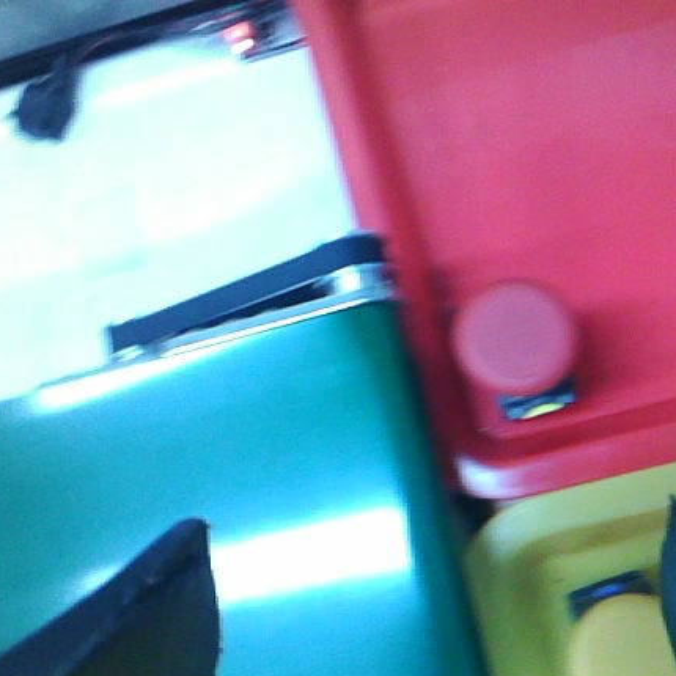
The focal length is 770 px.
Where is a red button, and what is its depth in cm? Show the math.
Pixel: (516, 330)
Edge pixels: (453, 338), (576, 338)
Apparent span = 576 − 453 = 123 px
Real span ≈ 3.7 cm
Depth = focal length × real span / apparent span = 770 × 3.7 / 123 = 23.2 cm
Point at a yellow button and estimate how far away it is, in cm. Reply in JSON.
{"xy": [623, 668], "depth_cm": 20.8}
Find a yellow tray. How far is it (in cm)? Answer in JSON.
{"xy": [554, 543], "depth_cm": 27.3}
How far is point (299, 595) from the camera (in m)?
0.23
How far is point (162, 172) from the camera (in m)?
0.35
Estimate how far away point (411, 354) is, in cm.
25.5
